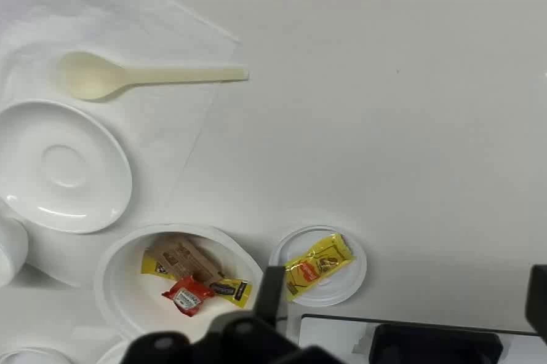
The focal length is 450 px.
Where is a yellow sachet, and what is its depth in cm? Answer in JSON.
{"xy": [328, 256], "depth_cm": 43.5}
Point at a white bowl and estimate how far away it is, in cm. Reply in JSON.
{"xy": [139, 312], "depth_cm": 43.2}
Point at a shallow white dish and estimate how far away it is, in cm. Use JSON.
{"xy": [52, 155], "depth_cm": 38.6}
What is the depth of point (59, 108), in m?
0.361
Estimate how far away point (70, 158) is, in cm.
38.6
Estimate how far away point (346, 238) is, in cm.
43.4
